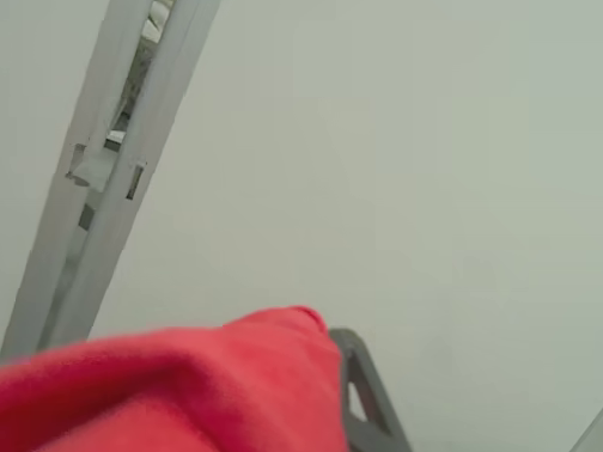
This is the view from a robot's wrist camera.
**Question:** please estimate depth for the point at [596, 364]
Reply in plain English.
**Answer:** The point at [596, 364] has a depth from the camera of 99.2 centimeters.

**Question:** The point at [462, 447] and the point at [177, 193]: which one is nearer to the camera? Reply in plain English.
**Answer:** Of the point at [462, 447] and the point at [177, 193], the one in front from the camera's view is the point at [177, 193].

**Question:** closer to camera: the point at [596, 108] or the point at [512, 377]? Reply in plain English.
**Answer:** Comparing the point at [596, 108] and the point at [512, 377], the smaller distance from the camera belongs to the point at [596, 108].

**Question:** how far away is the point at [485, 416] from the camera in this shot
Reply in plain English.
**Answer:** Along the camera's viewing axis, the point at [485, 416] is 92.9 centimeters out.

